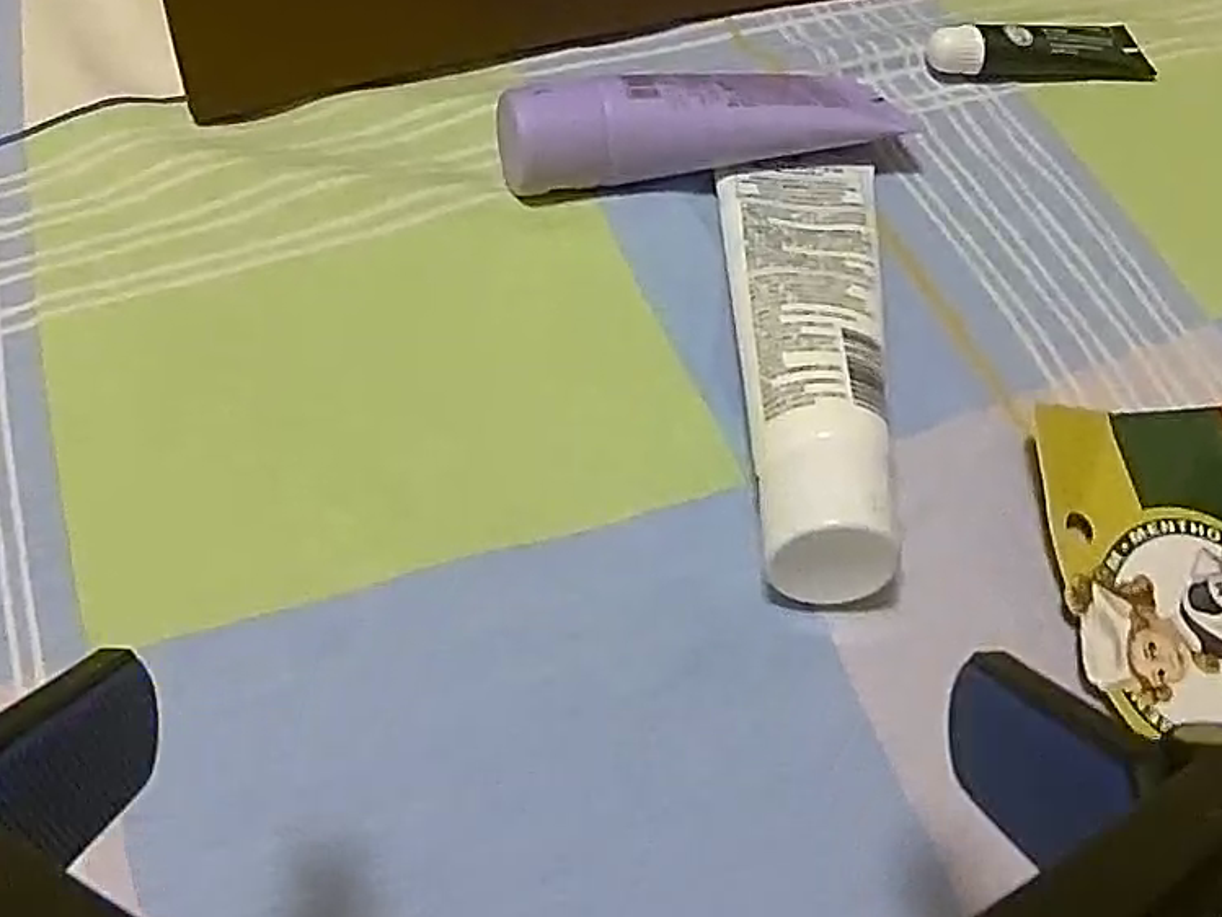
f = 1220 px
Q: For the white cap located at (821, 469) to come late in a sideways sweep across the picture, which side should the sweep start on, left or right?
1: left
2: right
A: 1
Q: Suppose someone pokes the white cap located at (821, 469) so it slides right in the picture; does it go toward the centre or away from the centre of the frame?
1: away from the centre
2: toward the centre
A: 1
